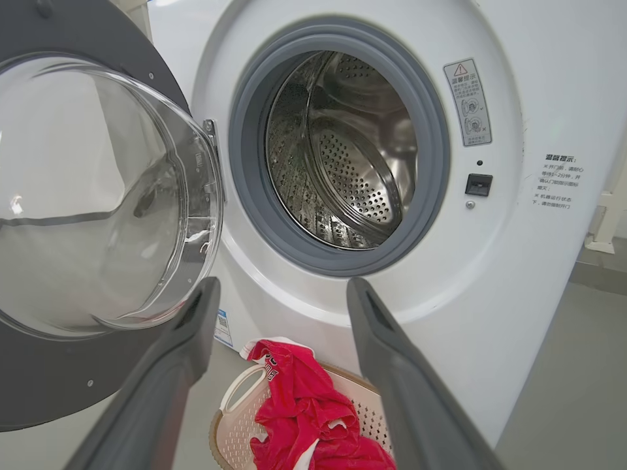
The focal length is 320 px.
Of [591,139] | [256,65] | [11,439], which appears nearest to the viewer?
[591,139]

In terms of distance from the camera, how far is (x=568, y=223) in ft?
1.01

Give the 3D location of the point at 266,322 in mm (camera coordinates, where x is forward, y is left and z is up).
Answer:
(605, 93, -168)

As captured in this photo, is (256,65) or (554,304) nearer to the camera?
(554,304)

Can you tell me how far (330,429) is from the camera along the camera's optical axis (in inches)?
18.85

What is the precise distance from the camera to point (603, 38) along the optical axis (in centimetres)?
25.3

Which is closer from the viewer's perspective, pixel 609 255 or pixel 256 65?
pixel 256 65

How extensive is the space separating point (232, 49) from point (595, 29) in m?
0.39

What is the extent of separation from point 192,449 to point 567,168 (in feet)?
2.10

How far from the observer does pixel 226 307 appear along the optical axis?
2.127 ft

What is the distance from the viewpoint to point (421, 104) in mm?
346

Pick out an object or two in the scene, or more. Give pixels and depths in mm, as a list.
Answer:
- clothes (306, 412): 493 mm
- drum (345, 156): 754 mm

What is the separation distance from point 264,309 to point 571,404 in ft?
1.94

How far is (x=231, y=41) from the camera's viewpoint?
1.412ft

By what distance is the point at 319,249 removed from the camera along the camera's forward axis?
0.54 metres

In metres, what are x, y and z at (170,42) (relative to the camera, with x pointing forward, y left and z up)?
(0.471, 0.225, 0.304)

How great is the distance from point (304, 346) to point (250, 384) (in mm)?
108

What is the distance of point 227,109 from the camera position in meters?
0.48
